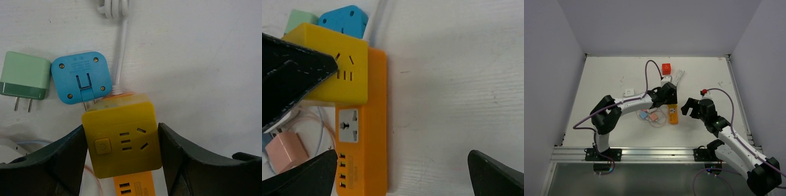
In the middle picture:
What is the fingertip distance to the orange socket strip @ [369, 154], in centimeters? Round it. around 8 centimeters
